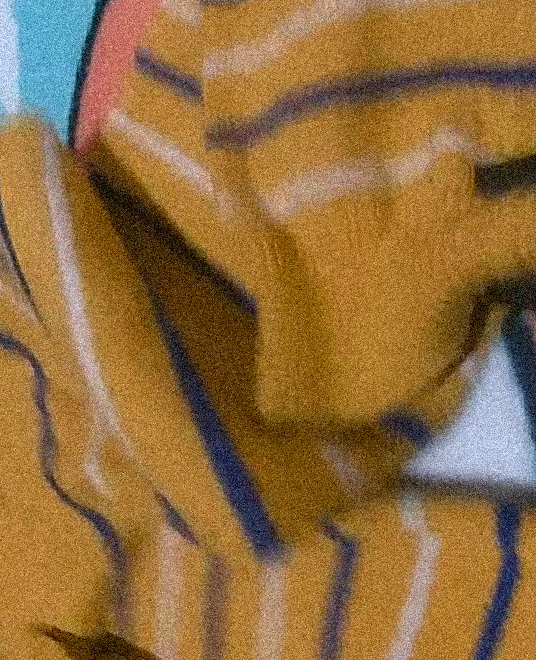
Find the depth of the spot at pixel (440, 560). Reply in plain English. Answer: It's 14.2 cm away.
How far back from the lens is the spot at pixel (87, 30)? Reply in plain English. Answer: Its depth is about 21.2 cm.
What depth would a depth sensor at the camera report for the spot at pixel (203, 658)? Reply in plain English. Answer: The spot at pixel (203, 658) sits about 19.2 cm away.
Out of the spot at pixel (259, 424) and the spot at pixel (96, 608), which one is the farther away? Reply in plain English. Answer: The spot at pixel (96, 608) is further.
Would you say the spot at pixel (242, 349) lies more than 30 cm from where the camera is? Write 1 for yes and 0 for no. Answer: 0
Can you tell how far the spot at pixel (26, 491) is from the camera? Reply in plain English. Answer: Around 21.8 cm.
